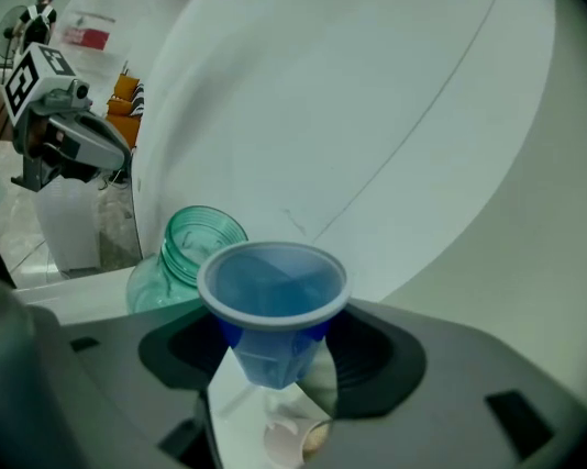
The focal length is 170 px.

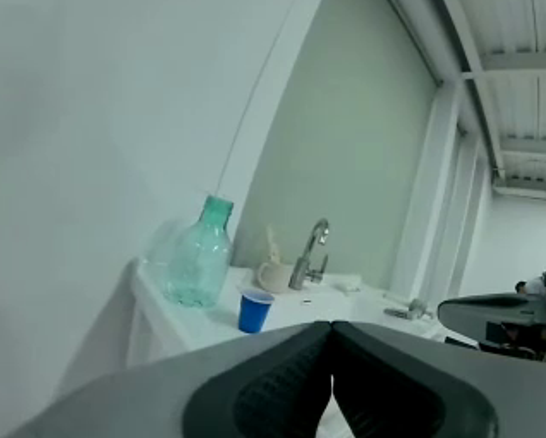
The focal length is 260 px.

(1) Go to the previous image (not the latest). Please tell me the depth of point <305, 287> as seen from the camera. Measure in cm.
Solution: Around 10.3 cm.
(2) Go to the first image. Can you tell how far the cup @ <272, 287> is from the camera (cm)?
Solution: The depth is 10.9 cm.
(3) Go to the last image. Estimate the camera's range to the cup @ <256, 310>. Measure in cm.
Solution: The camera is 49.8 cm from the cup @ <256, 310>.
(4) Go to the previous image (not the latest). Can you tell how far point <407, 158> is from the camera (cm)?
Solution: I'd say 13.2 cm.
